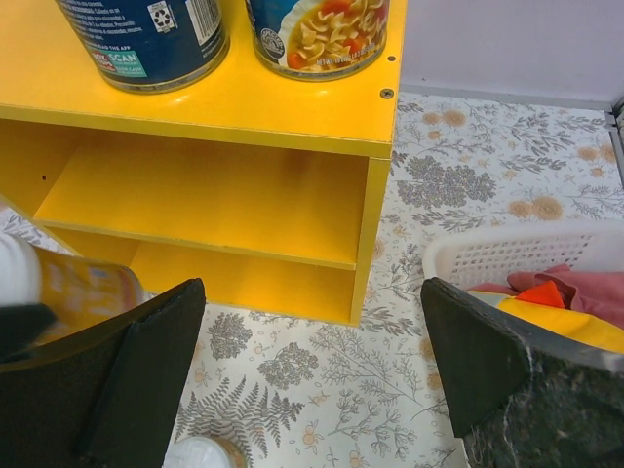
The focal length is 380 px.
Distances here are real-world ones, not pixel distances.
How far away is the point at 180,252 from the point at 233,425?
0.249m

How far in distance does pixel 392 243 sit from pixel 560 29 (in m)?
0.438

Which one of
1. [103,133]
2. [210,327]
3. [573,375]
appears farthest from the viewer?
[210,327]

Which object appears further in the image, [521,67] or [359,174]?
[521,67]

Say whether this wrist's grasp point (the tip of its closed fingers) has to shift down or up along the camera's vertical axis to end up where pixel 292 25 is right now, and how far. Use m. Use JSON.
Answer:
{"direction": "up", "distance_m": 0.128}

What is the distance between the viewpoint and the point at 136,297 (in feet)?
0.691

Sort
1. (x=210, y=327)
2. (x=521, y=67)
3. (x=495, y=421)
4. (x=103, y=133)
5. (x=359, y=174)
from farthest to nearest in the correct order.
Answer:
(x=521, y=67), (x=210, y=327), (x=103, y=133), (x=359, y=174), (x=495, y=421)

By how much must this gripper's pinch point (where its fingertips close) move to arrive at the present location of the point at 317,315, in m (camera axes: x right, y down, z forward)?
(0.003, 0.083, 0.354)

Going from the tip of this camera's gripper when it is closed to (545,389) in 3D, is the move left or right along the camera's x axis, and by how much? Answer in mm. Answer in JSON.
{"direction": "right", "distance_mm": 43}

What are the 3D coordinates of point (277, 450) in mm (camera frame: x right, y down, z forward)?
(-44, 246, 438)

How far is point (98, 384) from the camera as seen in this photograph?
0.079 meters

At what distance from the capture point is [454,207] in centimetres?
58.6

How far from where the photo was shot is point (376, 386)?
0.467 m

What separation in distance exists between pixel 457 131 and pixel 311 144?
53.2 centimetres

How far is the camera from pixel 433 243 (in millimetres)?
443

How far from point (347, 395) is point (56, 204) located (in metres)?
0.385

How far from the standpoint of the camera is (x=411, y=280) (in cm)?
53.2

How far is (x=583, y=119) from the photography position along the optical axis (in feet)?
2.170

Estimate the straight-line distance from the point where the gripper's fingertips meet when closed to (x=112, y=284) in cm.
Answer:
11.7

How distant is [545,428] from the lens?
6.9cm

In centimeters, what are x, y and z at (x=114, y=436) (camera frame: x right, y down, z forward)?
(-4.5, 4.5, 8.5)

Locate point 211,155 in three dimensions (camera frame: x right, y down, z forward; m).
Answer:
(-0.111, -0.088, 0.405)

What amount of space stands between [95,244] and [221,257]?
0.161 metres

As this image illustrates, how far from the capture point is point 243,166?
396 mm

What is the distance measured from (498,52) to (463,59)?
0.186ft

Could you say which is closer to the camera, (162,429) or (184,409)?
(162,429)

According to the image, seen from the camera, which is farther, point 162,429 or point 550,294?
point 550,294
